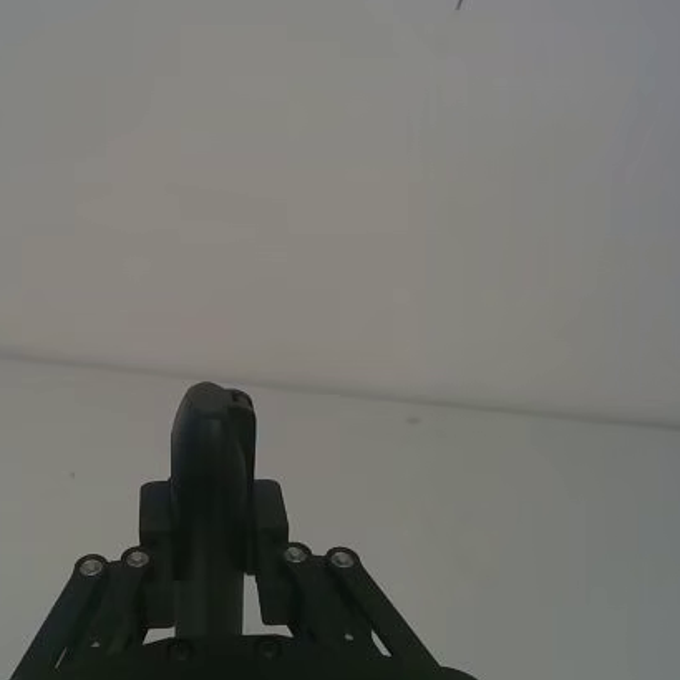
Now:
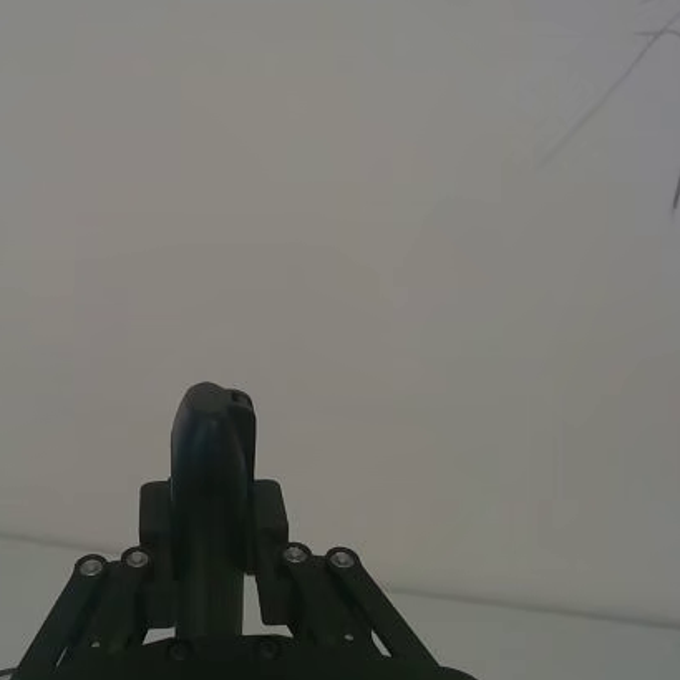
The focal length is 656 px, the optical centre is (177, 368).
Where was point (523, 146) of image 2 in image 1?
out of view
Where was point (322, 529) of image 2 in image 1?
[128, 314]
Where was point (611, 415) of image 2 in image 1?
[394, 208]
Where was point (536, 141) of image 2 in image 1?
out of view
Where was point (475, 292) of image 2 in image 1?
[298, 72]
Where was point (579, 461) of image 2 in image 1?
[362, 252]
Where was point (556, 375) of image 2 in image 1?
[356, 165]
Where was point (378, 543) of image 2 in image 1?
[179, 329]
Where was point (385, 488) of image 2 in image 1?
[192, 272]
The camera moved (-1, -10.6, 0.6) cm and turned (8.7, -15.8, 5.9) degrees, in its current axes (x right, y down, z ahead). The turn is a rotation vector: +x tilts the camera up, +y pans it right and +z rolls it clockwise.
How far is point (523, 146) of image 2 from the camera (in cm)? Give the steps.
Same point in image 1: out of view, so can't triangulate
Estimated depth ~ 41.1 cm
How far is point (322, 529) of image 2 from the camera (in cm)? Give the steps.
Same point in image 1: (128, 314)
Lens distortion: small
Without the rotation = (128, 314) rotated by (-8.7, 15.8, -5.9) degrees = (311, 410)
Shift in y = 410 - 529 = -119 px
Pixels from centre = 410 - 368 = 42 px
Depth = (focal length * move down - pixels from centre * move ahead) / shift = (656 * (-10.6) - 42 * 0.6) / (-119) = (-6953.6 - 25.2) / (-119) = -6978.8 / (-119) = 58.6 cm
